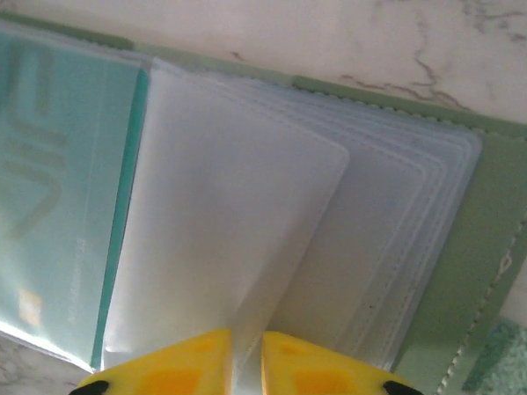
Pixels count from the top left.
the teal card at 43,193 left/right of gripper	Left
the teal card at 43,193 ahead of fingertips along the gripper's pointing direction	2.2 cm
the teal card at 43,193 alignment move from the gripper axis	5.9 cm left; 3.6 cm up
